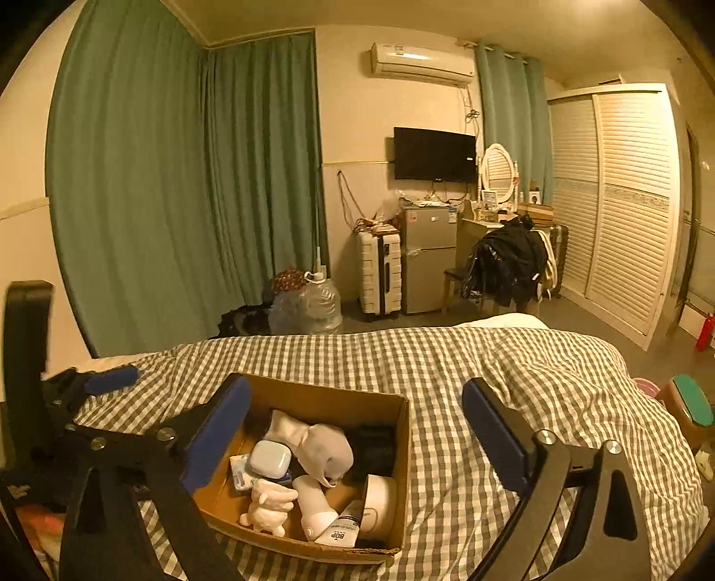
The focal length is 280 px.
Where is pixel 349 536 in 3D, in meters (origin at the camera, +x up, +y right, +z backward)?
(-0.207, -0.007, -0.177)

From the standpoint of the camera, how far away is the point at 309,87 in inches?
70.03

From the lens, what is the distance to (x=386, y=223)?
6.618ft

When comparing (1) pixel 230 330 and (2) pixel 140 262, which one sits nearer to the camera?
(2) pixel 140 262

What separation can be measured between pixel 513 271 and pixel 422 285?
0.867m

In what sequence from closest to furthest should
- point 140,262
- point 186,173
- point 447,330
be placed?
point 447,330 < point 140,262 < point 186,173

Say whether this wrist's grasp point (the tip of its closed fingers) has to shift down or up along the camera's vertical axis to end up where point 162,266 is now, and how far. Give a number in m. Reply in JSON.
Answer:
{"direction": "up", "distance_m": 0.217}

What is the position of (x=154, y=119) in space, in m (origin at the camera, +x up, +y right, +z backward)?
(1.013, -1.129, -0.976)

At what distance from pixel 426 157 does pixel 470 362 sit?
2036 mm

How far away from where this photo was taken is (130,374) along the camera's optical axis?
18.5cm

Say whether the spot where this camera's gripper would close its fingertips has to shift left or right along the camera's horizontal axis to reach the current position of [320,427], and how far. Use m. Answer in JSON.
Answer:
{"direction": "left", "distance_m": 0.046}

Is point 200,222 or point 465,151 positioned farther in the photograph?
point 465,151

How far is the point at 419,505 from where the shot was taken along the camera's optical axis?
26.2cm

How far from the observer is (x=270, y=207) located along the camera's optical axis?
2174 mm

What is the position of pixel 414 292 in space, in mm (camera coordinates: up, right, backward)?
(59, 428, -2043)

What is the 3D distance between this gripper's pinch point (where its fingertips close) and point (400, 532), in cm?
17.0

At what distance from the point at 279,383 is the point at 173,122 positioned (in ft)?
6.128

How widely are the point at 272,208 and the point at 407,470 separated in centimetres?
226.1

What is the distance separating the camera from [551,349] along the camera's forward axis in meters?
0.499

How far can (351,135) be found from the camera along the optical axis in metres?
1.957

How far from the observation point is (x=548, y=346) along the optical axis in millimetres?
509

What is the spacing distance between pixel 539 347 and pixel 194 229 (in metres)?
2.008

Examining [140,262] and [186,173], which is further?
[186,173]

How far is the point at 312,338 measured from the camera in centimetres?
59.0

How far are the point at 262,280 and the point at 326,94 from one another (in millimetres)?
1722

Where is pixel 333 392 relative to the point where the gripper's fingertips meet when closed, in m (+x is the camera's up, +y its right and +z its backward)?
(-0.073, -0.029, -0.187)

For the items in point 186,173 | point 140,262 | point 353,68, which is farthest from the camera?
point 353,68
